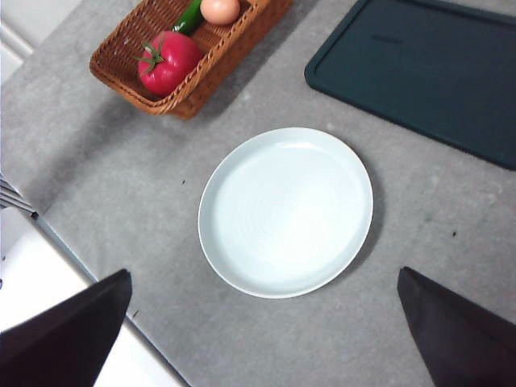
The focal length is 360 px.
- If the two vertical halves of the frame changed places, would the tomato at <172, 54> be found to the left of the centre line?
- No
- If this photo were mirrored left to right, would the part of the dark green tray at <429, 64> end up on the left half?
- Yes
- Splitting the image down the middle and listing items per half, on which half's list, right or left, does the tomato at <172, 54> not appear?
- Right
